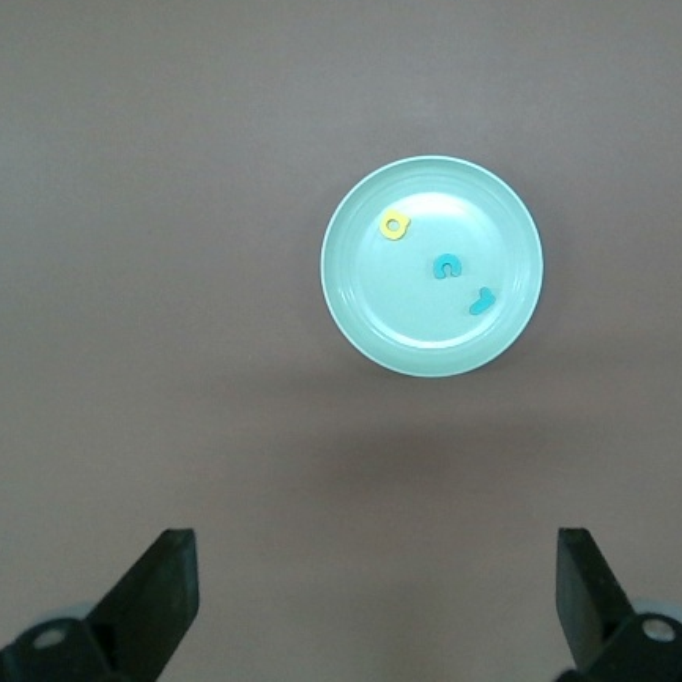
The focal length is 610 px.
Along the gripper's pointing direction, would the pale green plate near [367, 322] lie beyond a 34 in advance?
No
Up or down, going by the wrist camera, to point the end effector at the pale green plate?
That's a move up.
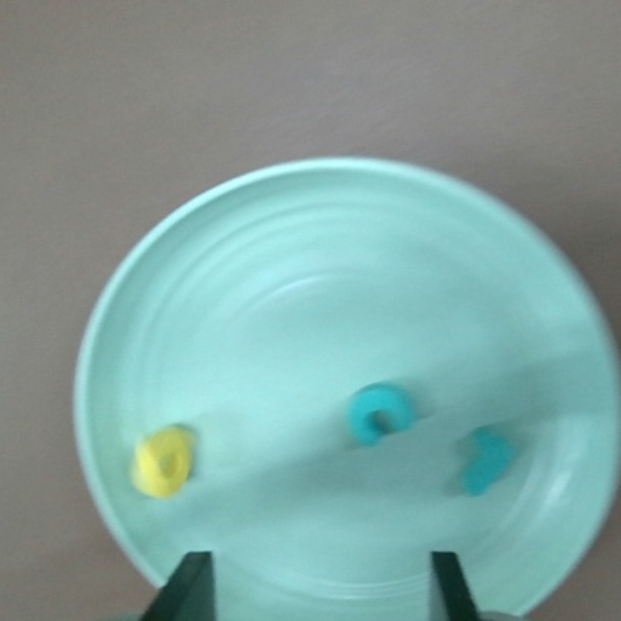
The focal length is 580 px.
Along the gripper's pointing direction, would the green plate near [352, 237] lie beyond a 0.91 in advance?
Yes
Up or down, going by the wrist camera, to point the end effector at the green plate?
That's a move up.
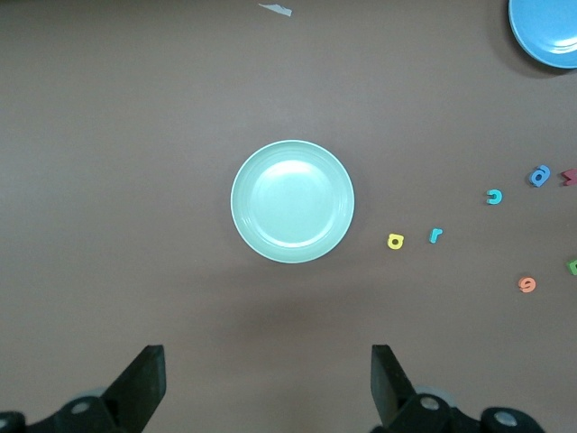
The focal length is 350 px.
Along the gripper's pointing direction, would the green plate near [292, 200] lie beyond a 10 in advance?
Yes
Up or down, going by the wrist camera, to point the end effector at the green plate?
That's a move up.
